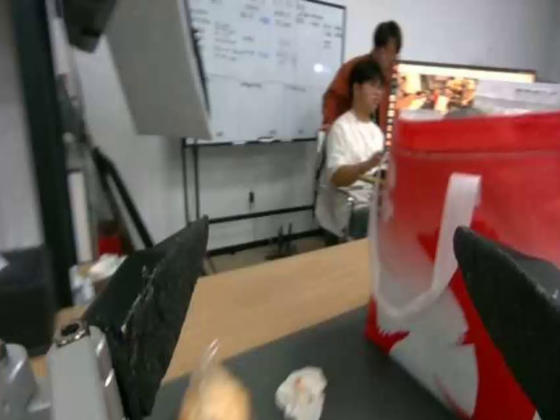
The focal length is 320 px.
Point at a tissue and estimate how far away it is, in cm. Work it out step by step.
Position in the image: (302, 395)
Opposite edges: (286, 377), (322, 413)
Size in pixels = sqrt((322 - 286)**2 + (413 - 377)**2) = 51 px
Actual size ~ 6.2 cm
Depth = focal length * actual size / size in pixels = 320 * 6.2 / 51 = 38.9 cm
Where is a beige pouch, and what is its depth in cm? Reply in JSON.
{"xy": [214, 406], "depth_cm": 33.2}
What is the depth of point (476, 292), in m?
0.110
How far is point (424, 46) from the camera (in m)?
3.487
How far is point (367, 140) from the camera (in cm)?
225.3
